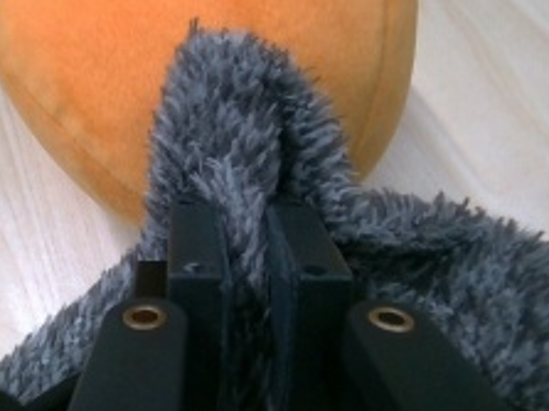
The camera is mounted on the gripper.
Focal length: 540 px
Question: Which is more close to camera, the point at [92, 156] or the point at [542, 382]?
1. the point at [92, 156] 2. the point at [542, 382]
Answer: 2

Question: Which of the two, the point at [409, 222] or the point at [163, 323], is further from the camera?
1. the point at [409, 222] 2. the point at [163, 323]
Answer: 1

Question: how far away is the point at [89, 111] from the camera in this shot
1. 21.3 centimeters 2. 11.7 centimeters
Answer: 2

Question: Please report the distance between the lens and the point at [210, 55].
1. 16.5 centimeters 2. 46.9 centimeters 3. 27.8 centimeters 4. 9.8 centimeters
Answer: 4

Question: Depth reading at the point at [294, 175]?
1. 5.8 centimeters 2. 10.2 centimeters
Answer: 2

